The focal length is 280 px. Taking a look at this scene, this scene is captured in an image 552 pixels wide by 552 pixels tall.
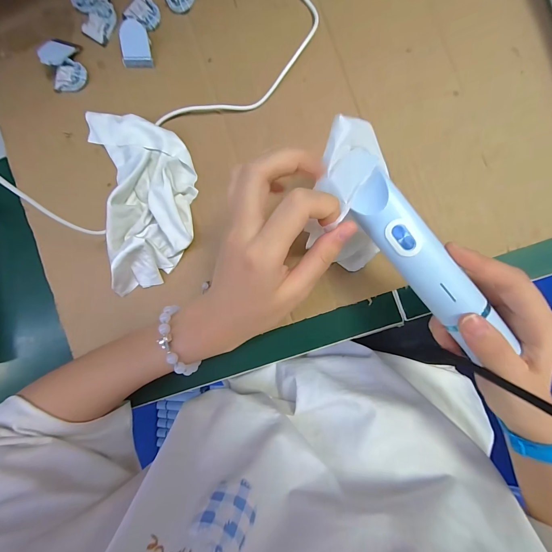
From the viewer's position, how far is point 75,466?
21.7cm

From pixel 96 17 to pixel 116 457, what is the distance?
0.425 metres

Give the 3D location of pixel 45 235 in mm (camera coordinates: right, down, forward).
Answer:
(-231, -41, 281)

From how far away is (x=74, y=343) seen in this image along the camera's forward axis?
0.935ft

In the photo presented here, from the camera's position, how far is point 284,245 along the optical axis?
0.507 feet

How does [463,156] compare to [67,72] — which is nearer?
[463,156]

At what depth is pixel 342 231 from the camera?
0.552ft

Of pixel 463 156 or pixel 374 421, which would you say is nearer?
pixel 463 156

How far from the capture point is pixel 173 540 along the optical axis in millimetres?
174

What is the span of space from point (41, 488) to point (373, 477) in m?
0.267

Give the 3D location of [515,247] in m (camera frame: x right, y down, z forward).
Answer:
(0.210, -0.025, 0.247)

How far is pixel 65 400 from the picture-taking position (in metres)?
0.223

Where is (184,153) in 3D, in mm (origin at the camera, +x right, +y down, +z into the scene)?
(-87, -117, 268)

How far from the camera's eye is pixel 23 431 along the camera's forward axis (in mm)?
217

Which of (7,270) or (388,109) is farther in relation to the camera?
(7,270)

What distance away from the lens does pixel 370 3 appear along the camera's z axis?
257 millimetres

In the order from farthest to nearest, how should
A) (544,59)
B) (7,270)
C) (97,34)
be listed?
(7,270) → (97,34) → (544,59)

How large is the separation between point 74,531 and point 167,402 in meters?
0.130

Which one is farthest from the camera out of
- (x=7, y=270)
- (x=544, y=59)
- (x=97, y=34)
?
(x=7, y=270)

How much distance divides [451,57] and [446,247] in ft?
0.639

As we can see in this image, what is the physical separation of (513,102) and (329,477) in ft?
1.198

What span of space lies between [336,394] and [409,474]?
96 millimetres

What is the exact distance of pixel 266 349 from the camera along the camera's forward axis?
0.270 metres
